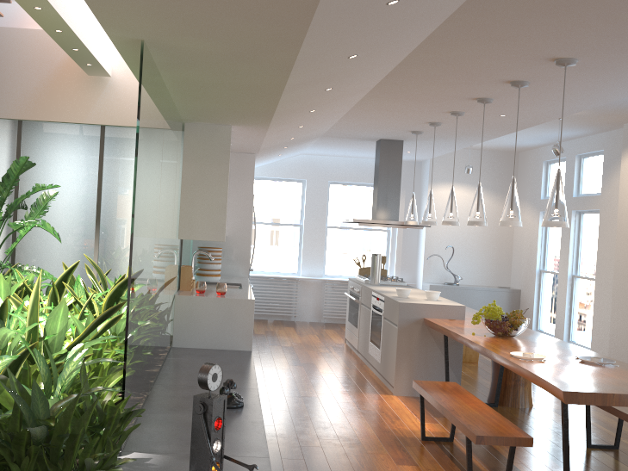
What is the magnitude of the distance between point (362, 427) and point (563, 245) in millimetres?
5061

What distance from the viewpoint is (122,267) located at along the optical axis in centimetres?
698

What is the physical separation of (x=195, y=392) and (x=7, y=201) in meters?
3.20

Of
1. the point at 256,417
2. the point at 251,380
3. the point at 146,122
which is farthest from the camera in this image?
the point at 251,380

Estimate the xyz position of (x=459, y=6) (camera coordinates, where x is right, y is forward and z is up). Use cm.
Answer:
(68, 362, 107)

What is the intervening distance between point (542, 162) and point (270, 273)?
4199mm

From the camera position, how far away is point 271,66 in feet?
12.9

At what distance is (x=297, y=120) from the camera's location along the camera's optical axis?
21.6ft

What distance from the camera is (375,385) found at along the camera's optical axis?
7.22 m

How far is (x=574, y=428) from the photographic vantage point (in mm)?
6100

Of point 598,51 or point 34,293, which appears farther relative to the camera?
point 598,51

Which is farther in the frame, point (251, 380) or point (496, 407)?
point (496, 407)

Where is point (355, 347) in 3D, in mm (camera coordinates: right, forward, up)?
(476, 8901, -1299)

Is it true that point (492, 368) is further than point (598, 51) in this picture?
Yes

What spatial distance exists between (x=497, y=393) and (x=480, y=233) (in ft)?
16.3

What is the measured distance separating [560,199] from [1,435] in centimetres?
332

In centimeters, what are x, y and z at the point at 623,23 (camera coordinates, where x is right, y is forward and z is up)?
(149, 380, 102)

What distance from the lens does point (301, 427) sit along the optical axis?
5.53m

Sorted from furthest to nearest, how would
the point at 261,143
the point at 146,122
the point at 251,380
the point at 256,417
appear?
the point at 261,143 > the point at 251,380 > the point at 256,417 > the point at 146,122

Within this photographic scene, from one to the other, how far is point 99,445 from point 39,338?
865 millimetres

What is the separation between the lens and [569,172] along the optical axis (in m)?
9.66

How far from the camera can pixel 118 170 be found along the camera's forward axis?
6.96 m

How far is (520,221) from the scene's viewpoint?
17.4 ft
